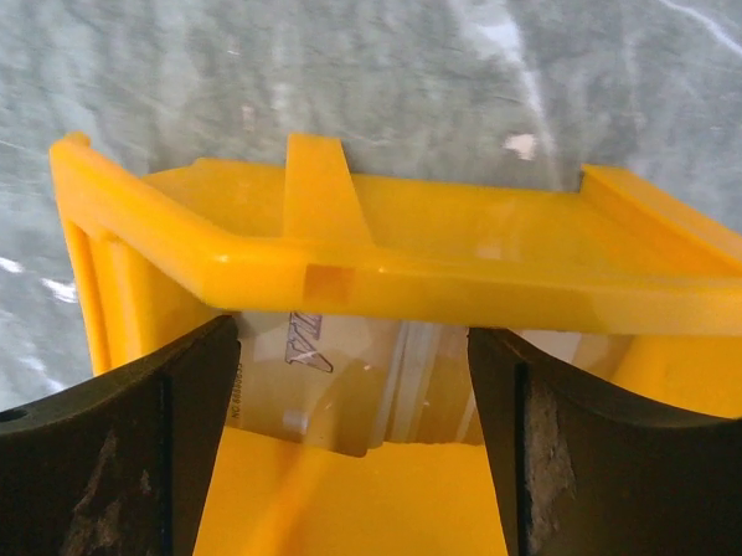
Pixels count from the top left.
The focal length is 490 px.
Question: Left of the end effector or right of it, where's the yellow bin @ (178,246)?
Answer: Left

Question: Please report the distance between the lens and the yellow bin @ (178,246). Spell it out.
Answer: Seventy-three millimetres

